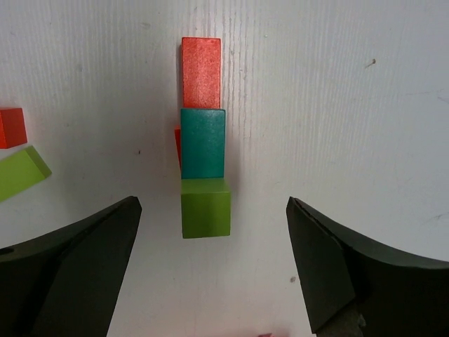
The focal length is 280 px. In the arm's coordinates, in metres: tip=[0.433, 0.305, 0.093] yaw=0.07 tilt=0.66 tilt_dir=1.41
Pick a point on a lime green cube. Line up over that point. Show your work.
Lime green cube: at (205, 207)
Spot straight below the gripper: (213, 203)
Error right in the picture ≈ -0.005 m
Error up in the picture ≈ 0.001 m
Picture right, in the arm's axes = (cos(yaw), sin(yaw)) = (cos(0.07), sin(0.07)) = (0.998, 0.070)
Picture up, in the arm's axes = (-sin(yaw), cos(yaw)) = (-0.070, 0.998)
Move = error right · picture right + error up · picture up = -0.005 · (0.998, 0.070) + 0.001 · (-0.070, 0.998) = (-0.005, 0.001) m
Goal = tip + move = (0.433, 0.305) + (-0.005, 0.001) = (0.428, 0.306) m
Distance to move = √((-0.005)² + 0.001²) = 0.005 m
Lined up before the move (within 0.02 m)? 0.005 < 0.02, so yes
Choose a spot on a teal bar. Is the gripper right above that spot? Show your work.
Teal bar: at (202, 142)
Spot straight below the gripper: (213, 203)
Error right in the picture ≈ -0.004 m
Error up in the picture ≈ 0.030 m
Picture right, in the arm's axes = (cos(yaw), sin(yaw)) = (cos(0.07), sin(0.07)) = (0.998, 0.070)
Picture up, in the arm's axes = (-sin(yaw), cos(yaw)) = (-0.070, 0.998)
Move = error right · picture right + error up · picture up = -0.004 · (0.998, 0.070) + 0.030 · (-0.070, 0.998) = (-0.006, 0.030) m
Goal = tip + move = (0.433, 0.305) + (-0.006, 0.030) = (0.427, 0.335) m
Distance to move = √((-0.006)² + 0.030²) = 0.031 m
Lined up (within 0.02 m)? 0.031 ≥ 0.02, so no
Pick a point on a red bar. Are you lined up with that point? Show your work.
Red bar: at (201, 71)
Spot straight below the gripper: (213, 203)
Error right in the picture ≈ -0.001 m
Error up in the picture ≈ 0.072 m
Picture right, in the arm's axes = (cos(yaw), sin(yaw)) = (cos(0.07), sin(0.07)) = (0.998, 0.070)
Picture up, in the arm's axes = (-sin(yaw), cos(yaw)) = (-0.070, 0.998)
Move = error right · picture right + error up · picture up = -0.001 · (0.998, 0.070) + 0.072 · (-0.070, 0.998) = (-0.006, 0.072) m
Goal = tip + move = (0.433, 0.305) + (-0.006, 0.072) = (0.427, 0.377) m
Distance to move = √((-0.006)² + 0.072²) = 0.072 m
Lined up (within 0.02 m)? 0.072 ≥ 0.02, so no
